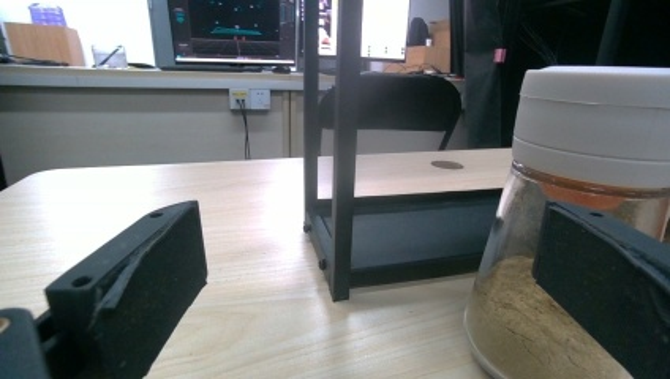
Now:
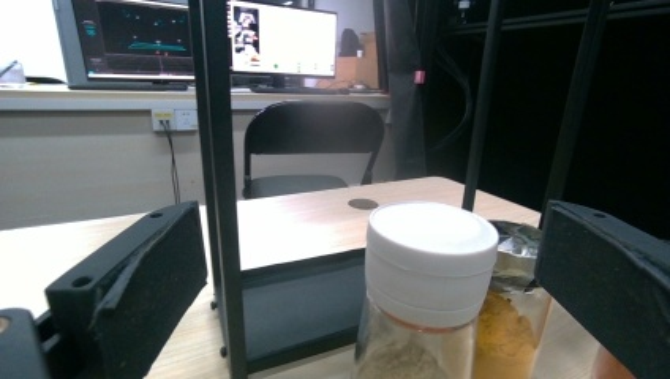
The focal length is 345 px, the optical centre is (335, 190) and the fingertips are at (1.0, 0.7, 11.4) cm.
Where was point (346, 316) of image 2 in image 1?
[449, 246]
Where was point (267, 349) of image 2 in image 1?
[370, 264]
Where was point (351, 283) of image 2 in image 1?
[449, 220]
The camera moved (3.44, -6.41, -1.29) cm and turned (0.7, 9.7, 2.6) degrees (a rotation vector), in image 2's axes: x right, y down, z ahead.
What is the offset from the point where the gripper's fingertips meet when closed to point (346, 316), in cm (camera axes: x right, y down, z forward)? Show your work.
Same point in image 1: (449, 246)
Lens distortion: small
Without the rotation = (449, 246) rotated by (-0.7, -9.7, -2.6) degrees = (390, 244)
Parallax in y = 244 - 316 = -72 px
Pixels from centre = 244 - 190 = 54 px
Depth = (focal length * move down - pixels from centre * move ahead) / parallax = (345 * (-6.41) - 54 * (-1.29)) / (-72) = (-2211.45 - (-69.66)) / (-72) = -2141.79 / (-72) = 29.7 cm
Right of the camera = (x - centre x) * depth / focal length = (346 - 335) * 29.7 / 345 = 0.9 cm
Down from the camera = (y - centre y) * depth / focal length = (316 - 190) * 29.7 / 345 = 10.8 cm
Offset = (right, down, depth) - fingertips = (0.9, 10.8, 29.7) - (1.0, 0.7, 11.4) = (-0.1, 10.1, 18.3) cm
Between the fingers? no
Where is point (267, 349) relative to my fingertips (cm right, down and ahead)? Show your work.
Same point in image 1: (370, 264)
Lens distortion: small
Without the rotation = (370, 264) rotated by (-0.7, -9.7, -2.6) degrees = (315, 268)
Parallax in y = 268 - 349 = -81 px
Pixels from centre = 268 - 190 = 78 px
Depth = (focal length * move down - pixels from centre * move ahead) / parallax = (345 * (-6.41) - 78 * (-1.29)) / (-81) = (-2211.45 - (-100.62)) / (-81) = -2110.83 / (-81) = 26.1 cm
Right of the camera = (x - centre x) * depth / focal length = (267 - 335) * 26.1 / 345 = -5.1 cm
Down from the camera = (y - centre y) * depth / focal length = (349 - 190) * 26.1 / 345 = 12.0 cm
Offset = (right, down, depth) - fingertips = (-5.1, 12.0, 26.1) - (1.0, 0.7, 11.4) = (-6.1, 11.3, 14.7) cm
Between the fingers? no
